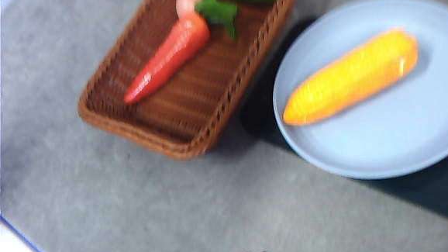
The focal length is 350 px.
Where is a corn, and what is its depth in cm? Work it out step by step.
Location: (383, 60)
Edge pixels: (337, 59), (361, 100)
Span in the image = √((361 - 337)² + (100 - 59)²) = 48 px
Actual span ≈ 4.5 cm
Depth = focal length × actual span / span in the image = 350 × 4.5 / 48 = 32.8 cm
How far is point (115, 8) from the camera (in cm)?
57.0
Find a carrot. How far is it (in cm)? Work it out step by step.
Location: (188, 36)
Edge pixels: (130, 103), (203, 19)
Span in the image = √((203 - 130)² + (103 - 19)²) = 111 px
Actual span ≈ 13.8 cm
Depth = focal length × actual span / span in the image = 350 × 13.8 / 111 = 43.5 cm
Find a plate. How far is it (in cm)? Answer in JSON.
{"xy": [395, 133], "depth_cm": 33.7}
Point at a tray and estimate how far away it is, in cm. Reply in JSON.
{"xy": [180, 122], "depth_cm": 42.1}
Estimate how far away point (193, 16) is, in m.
0.43
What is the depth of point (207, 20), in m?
0.44
